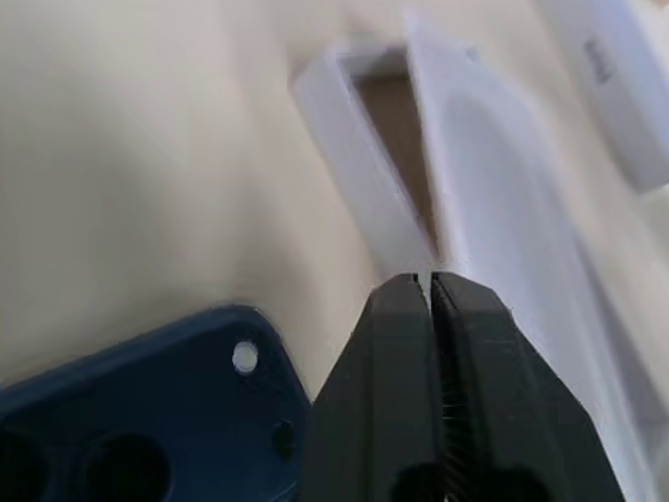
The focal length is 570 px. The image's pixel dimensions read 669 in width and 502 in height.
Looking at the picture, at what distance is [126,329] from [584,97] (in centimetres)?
30.8

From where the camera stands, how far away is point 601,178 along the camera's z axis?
30.3cm

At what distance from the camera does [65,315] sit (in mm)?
104

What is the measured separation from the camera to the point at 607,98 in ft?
1.091

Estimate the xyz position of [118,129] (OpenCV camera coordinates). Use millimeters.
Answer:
(-46, -26, 125)

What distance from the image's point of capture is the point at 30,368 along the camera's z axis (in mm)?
97

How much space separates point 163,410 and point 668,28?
25.61 inches

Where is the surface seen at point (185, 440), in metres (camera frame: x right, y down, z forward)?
(-0.027, 0.035, 0.107)

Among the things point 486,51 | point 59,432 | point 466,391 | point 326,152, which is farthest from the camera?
point 486,51

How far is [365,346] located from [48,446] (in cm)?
5.6

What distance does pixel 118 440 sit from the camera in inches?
3.94

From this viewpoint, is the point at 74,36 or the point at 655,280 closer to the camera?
the point at 74,36

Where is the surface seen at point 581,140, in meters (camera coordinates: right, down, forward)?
(0.138, -0.061, 0.305)

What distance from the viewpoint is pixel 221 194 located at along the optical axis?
0.446 ft

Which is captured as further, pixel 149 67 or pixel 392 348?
pixel 149 67

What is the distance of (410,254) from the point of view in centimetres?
16.0

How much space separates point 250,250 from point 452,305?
0.217ft

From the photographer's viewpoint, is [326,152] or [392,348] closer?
[392,348]

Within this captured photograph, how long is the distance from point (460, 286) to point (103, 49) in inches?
3.80

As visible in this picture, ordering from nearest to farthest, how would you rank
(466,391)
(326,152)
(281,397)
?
1. (466,391)
2. (281,397)
3. (326,152)

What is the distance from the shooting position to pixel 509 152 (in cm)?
19.1

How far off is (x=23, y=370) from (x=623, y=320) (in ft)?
0.788

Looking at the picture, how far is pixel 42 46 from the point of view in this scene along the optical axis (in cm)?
12.0
